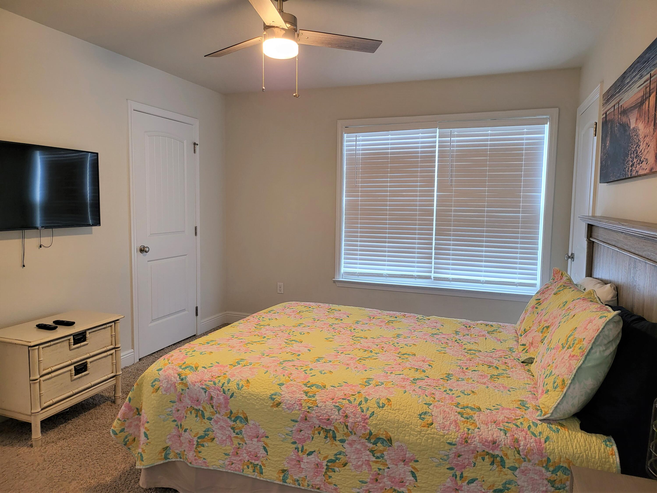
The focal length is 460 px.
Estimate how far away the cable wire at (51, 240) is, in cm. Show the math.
Edges: (39, 228), (39, 248)
Physical span ≈ 13.4 cm
Span in pixels = 248 − 228 = 20 px
Depth = focal length × physical span ÷ span in pixels = 460 × 13.4 ÷ 20 = 308.2 cm
